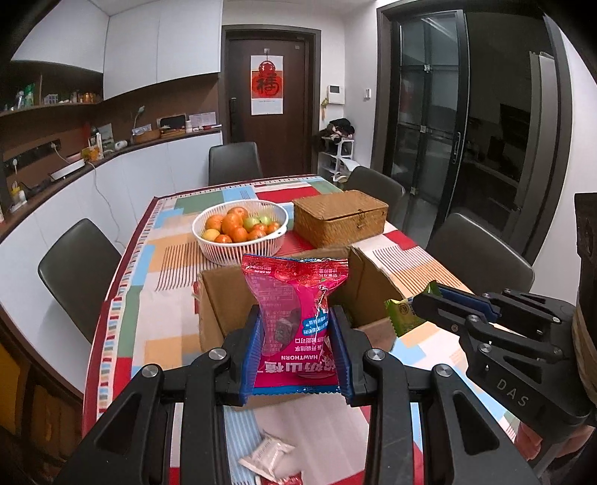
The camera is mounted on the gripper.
What's the distance to pixel (326, 277) from the camera position? A rough figure will do. Answer: 114 millimeters.
is pixel (371, 154) more distant from the lens than pixel (370, 244) Answer: Yes.
From where this photo was taken, how far away is pixel (209, 76)? A rough figure will do. Answer: 1543 millimeters.
I need to know which is nearer the camera, pixel (287, 130) or pixel (108, 190). Answer: Pixel (108, 190).
